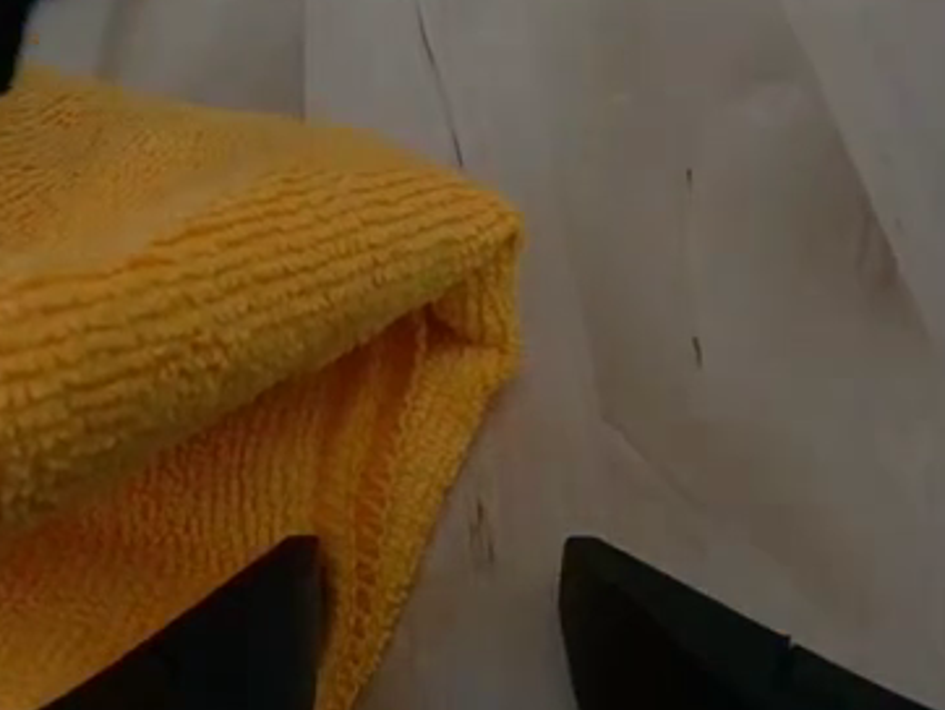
Would the towel at (63, 338) get closer to the centre if the camera's view shifted left?
=> yes
Sweeping your eyes across from the left edge, would the towel at (63, 338) be seen after or before the midpoint?
=> before
